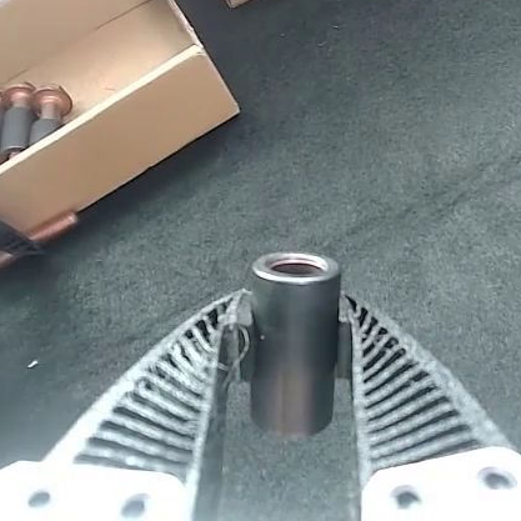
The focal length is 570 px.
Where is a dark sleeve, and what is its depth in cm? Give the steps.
Location: (292, 347)
Endpoints: (251, 339), (338, 348)
Size in pixels = √((338 - 251)² + (348 - 339)²) = 87 px
Real size ≈ 1.9 cm
Depth = focal length · real size / size in pixels = 570 · 1.9 / 87 = 12.4 cm
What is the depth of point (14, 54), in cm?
36.5
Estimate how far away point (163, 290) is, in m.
0.247
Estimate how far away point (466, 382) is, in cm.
18.5
